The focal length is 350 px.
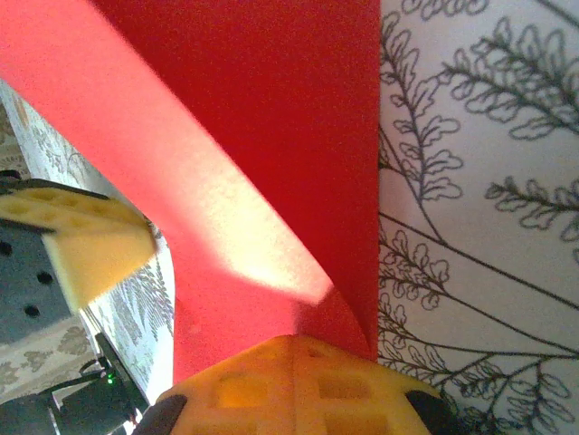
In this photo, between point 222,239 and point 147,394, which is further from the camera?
point 147,394

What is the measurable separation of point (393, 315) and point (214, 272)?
6.6 centimetres

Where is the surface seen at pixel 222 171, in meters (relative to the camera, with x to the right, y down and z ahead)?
(-0.018, -0.011, 0.089)

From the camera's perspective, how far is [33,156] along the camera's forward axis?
15.87 inches

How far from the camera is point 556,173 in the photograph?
39 millimetres

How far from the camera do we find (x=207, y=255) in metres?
0.113

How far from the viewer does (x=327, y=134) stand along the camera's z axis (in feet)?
0.203

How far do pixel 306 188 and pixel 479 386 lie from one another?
4.5 cm

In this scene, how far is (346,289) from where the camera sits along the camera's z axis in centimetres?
7.2

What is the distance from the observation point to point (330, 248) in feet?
0.234

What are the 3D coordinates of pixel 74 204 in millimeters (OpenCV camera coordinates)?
(-102, -6, 163)

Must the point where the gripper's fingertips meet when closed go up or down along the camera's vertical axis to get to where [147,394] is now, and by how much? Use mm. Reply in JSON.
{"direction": "down", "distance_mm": 144}

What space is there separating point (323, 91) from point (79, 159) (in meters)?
0.217

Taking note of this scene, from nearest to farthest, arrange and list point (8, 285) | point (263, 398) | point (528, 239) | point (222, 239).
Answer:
point (528, 239) < point (263, 398) < point (222, 239) < point (8, 285)

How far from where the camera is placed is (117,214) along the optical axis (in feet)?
0.524

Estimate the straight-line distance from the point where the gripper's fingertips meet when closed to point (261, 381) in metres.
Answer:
0.026

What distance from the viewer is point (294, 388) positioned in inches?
2.56

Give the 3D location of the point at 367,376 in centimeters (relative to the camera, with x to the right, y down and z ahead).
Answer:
(1.5, 3.1, 6.9)

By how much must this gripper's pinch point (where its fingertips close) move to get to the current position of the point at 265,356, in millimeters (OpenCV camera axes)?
(-7, -5, -16)

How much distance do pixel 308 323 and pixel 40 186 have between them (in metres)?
0.153

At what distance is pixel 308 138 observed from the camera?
0.065 metres

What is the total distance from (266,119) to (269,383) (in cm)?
5.2

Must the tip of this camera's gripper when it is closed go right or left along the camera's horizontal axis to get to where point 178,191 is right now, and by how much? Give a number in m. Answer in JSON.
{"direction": "left", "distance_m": 0.036}

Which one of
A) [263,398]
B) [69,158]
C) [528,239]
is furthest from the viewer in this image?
[69,158]

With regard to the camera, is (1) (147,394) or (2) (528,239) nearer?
(2) (528,239)

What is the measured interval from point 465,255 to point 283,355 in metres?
0.045
